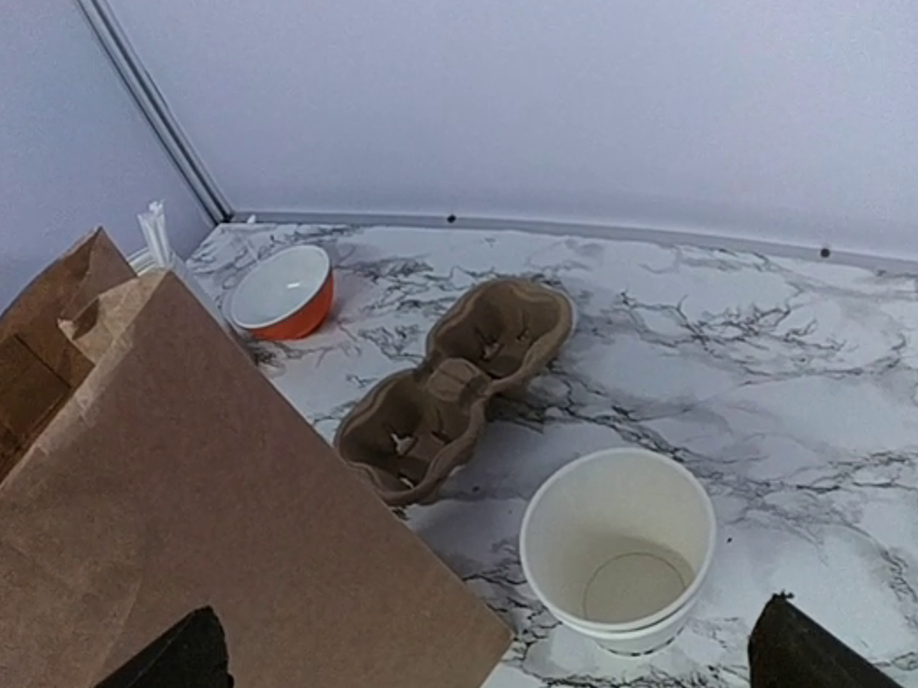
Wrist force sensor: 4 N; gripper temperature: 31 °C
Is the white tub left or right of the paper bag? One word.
Right
How far must the end effector move forward until its tips are level with the cup tray at x=453, y=385 in m?
0.326
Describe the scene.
A brown paper bag, a molded cardboard drink carrier, an orange bowl with a white inside and an empty white tub are on a white marble-patterned surface. Pale panels stand behind and to the left. Dark gripper tips show at the bottom edge.
How far across, left or right, is the cup tray at x=453, y=385 from the jaws in m? Use signs: + is right.
-0.022
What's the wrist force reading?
It reads 4 N.
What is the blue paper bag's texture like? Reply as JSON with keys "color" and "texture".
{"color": "brown, not blue", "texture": "plain and slightly creased"}
